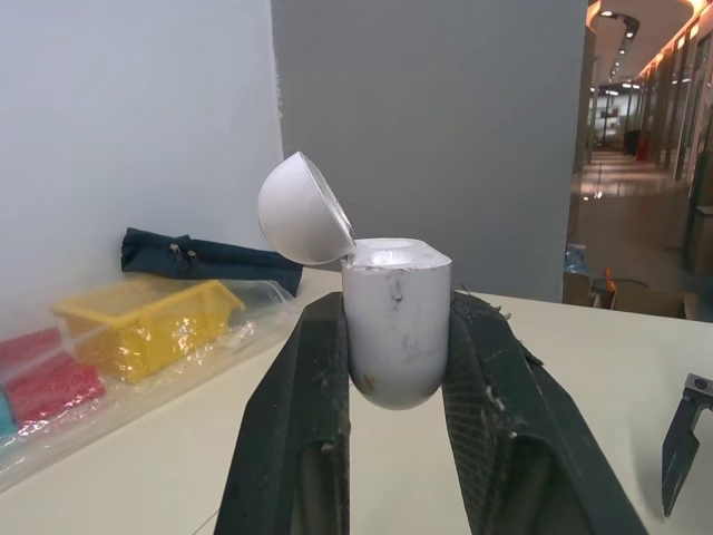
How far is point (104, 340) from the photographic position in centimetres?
45.0

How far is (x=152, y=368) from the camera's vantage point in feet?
1.481

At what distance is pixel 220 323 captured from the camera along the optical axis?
52.9 cm

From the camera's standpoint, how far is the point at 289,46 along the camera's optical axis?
871mm

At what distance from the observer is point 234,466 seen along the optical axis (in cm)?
5.9

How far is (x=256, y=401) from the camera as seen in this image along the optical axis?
66mm

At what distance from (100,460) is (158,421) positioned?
5.4 centimetres

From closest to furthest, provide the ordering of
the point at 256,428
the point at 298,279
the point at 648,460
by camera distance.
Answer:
1. the point at 256,428
2. the point at 648,460
3. the point at 298,279

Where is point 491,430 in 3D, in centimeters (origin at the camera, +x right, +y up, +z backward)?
(1.9, -2.3, -6.2)

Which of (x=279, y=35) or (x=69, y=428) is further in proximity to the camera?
(x=279, y=35)

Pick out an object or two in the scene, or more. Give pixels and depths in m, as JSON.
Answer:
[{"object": "white earbud case", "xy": [396, 290], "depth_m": 0.075}]

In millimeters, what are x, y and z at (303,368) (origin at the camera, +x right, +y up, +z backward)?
(-9, -15, -69)

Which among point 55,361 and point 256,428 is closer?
point 256,428

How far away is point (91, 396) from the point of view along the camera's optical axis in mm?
398

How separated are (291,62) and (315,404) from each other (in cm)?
94.3

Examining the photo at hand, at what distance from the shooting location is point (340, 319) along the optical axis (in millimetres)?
81

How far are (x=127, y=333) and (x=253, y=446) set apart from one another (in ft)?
1.515

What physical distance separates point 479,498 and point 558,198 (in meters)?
0.814
